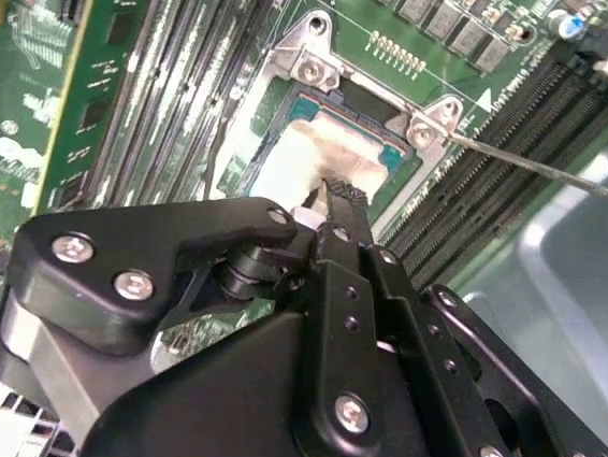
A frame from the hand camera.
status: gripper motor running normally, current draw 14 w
Need depth of the spot at (190, 57) from the camera. [millimeters] Just the number.
=> 143
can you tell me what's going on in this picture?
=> a black robotic gripper is reaching down to a processor socket on a green circuit board, with rows of long slots on either side.
How far away from the viewer does the thin locking lever seen at (546, 170) sit, in millimeters? Just the number.
=> 113
For this image, determine the depth of the spot at (592, 245). [millimeters] Just the number.
=> 157
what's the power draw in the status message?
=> 14 w
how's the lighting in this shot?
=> bright, a bit washed out in spots
